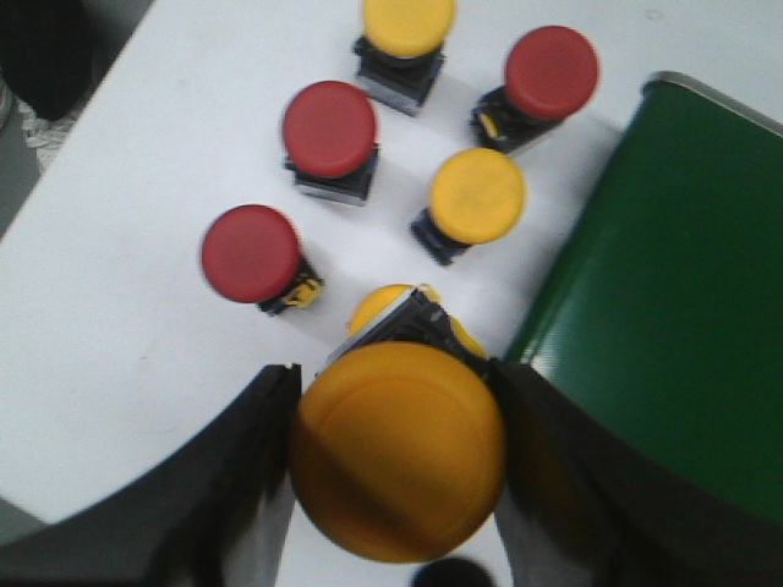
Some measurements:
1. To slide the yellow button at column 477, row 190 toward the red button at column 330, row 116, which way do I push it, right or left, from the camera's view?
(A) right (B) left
(B)
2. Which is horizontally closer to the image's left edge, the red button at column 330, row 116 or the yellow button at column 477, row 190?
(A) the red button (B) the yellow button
(A)
